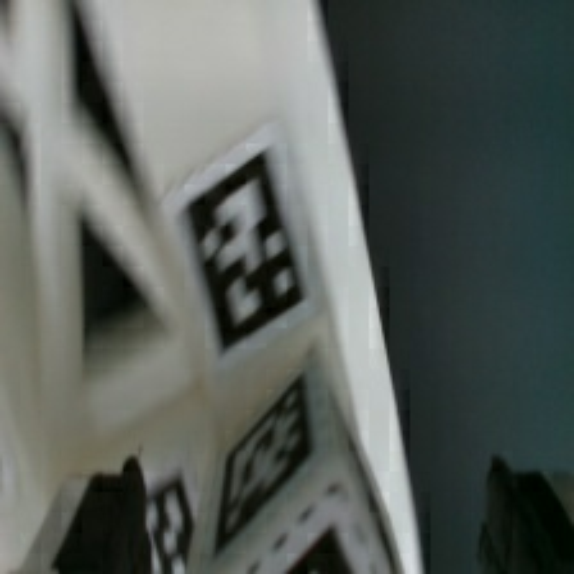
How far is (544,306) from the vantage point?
0.623 feet

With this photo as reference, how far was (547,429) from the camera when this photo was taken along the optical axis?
0.200 metres

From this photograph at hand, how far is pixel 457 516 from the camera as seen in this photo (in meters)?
0.207

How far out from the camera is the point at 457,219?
0.181 m

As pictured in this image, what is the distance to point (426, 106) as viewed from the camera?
0.172m

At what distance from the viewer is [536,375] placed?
7.71 inches

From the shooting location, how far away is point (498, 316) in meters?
0.190

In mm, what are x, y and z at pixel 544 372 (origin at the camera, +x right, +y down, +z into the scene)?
(122, 24, 196)

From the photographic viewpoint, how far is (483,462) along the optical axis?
0.202 m

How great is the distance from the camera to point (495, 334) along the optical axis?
0.191 meters

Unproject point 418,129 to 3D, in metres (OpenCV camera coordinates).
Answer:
(0.055, -0.037, 0.173)

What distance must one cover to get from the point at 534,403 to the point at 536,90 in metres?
0.084

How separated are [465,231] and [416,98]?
0.135 ft

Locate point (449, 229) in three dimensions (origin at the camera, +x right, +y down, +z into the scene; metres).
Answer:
(0.071, -0.013, 0.182)
